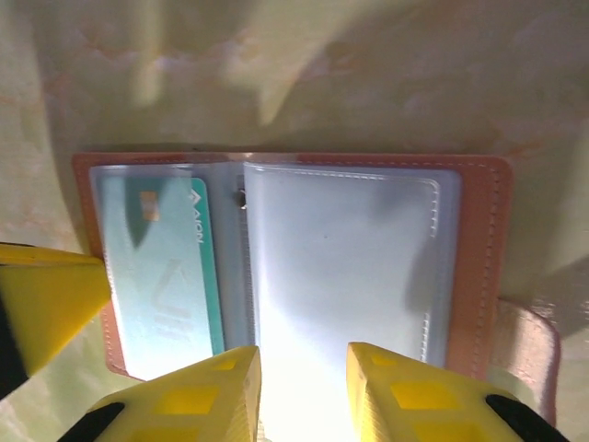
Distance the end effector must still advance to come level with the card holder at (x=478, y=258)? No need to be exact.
about 2cm
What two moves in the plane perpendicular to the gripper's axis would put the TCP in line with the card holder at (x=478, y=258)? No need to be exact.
right: 5cm; up: 2cm
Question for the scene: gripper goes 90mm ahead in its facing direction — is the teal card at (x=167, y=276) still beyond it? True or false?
false
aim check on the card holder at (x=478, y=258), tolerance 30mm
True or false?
false
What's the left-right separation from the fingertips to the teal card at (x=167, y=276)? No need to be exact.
left: 5cm
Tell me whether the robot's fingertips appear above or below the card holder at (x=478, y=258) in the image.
below
